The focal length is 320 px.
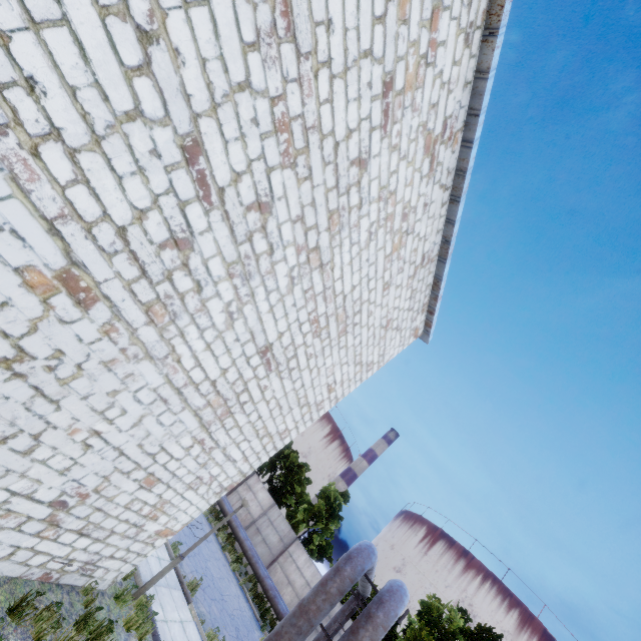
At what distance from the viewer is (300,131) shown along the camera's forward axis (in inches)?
175

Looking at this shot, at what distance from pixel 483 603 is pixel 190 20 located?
9130cm

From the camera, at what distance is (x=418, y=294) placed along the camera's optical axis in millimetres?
9555

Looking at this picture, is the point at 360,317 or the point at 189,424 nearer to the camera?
the point at 189,424

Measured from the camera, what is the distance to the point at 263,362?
656cm

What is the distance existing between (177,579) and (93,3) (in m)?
14.5

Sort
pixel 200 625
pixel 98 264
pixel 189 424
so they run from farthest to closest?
1. pixel 200 625
2. pixel 189 424
3. pixel 98 264

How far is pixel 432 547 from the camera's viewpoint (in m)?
74.8

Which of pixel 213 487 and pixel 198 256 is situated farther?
pixel 213 487

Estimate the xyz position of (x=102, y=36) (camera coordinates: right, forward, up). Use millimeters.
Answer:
(-1900, 2795, 2476)

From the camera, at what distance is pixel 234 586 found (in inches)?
658

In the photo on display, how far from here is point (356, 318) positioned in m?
8.00

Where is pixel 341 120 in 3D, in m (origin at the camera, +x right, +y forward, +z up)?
(0.30, 4.76, 2.97)

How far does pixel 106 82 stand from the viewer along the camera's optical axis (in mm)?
2961

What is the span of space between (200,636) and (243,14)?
14.8m

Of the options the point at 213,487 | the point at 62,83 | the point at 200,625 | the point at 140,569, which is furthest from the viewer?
the point at 200,625

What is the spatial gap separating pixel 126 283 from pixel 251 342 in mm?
2464

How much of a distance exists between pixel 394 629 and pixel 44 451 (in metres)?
25.6

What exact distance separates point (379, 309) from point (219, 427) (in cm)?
479

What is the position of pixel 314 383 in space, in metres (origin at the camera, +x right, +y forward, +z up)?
(-0.14, 8.36, -1.63)

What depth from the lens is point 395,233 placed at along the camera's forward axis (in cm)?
716

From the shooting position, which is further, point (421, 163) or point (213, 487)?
point (213, 487)

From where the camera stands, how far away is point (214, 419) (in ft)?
21.4
